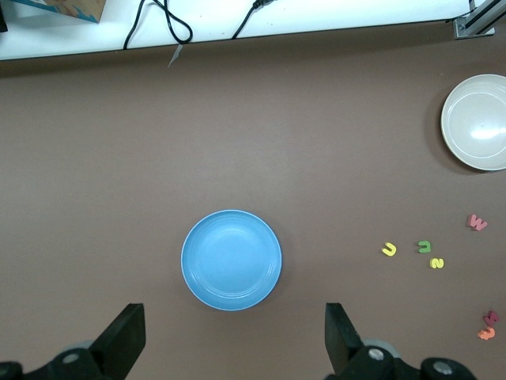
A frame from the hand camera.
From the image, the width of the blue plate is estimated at twenty centimetres.
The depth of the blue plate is sixty-two centimetres.
